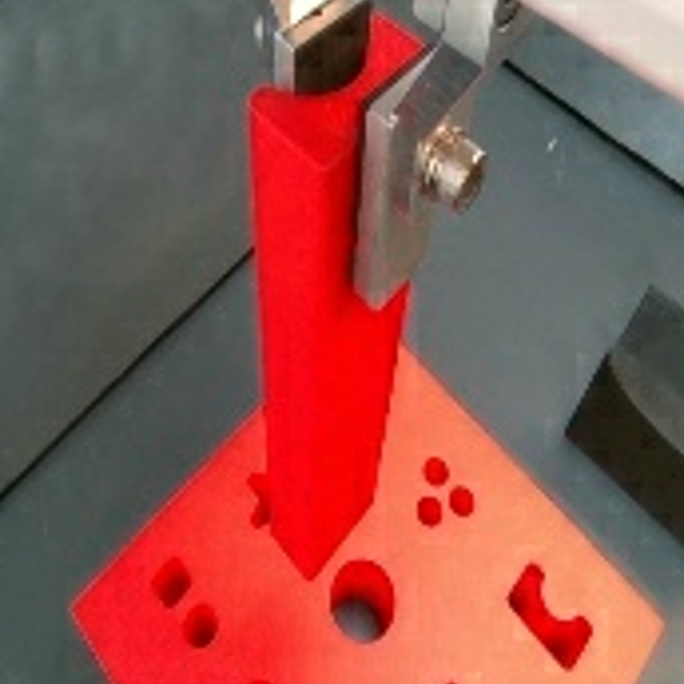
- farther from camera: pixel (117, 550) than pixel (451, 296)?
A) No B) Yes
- A
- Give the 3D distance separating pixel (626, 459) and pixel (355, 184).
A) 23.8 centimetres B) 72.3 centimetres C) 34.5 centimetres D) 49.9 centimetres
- C
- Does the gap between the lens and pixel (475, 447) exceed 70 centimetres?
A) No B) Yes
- A
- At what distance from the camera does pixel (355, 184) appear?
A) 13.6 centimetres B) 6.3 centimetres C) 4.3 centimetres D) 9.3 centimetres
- A
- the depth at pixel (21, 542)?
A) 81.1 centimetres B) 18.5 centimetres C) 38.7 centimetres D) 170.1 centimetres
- C
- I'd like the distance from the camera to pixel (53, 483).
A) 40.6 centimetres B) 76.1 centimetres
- A
